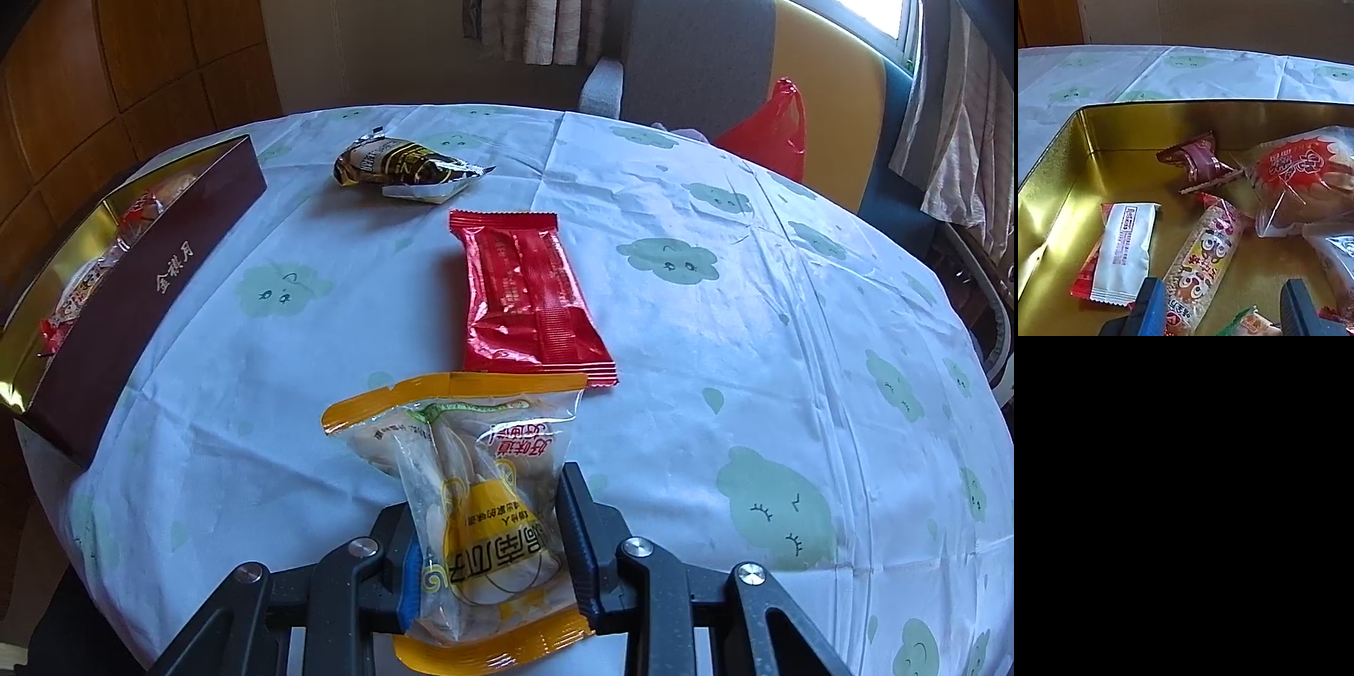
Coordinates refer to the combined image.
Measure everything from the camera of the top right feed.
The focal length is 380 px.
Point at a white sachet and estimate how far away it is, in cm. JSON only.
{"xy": [1126, 252], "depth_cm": 24.0}
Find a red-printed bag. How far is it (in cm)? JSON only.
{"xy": [1323, 184], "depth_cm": 24.5}
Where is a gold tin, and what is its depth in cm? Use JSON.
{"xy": [1028, 215], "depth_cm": 25.3}
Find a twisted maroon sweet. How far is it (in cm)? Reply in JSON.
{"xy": [1197, 159], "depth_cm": 28.7}
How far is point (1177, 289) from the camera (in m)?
0.208
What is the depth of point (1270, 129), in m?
0.330
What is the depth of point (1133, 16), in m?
1.538
